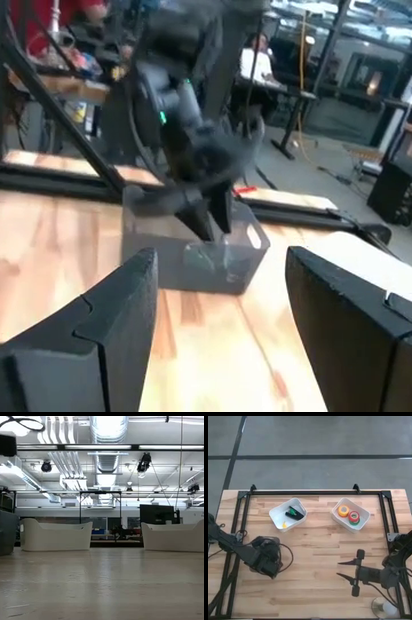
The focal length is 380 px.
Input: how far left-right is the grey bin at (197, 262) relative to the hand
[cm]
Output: Left by 0.9 cm.
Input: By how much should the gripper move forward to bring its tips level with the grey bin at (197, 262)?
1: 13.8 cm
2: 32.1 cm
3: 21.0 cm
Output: 2: 32.1 cm
